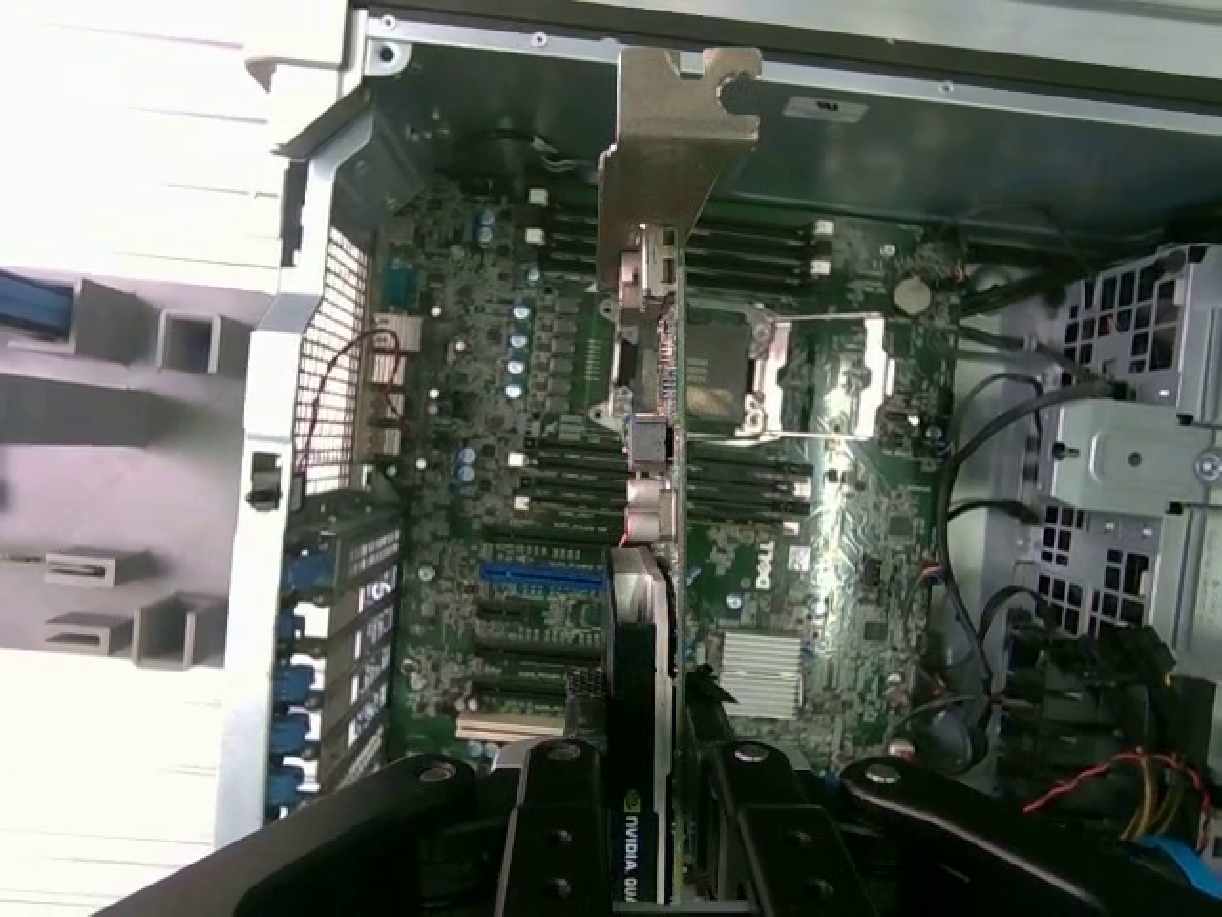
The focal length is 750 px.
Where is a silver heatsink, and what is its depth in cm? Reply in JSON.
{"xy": [753, 667], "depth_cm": 40.0}
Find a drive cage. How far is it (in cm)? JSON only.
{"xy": [1146, 421], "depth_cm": 32.5}
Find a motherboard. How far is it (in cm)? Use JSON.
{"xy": [842, 572], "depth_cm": 40.5}
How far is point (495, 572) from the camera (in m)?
0.399
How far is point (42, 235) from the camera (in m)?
0.411
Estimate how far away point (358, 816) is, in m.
0.088
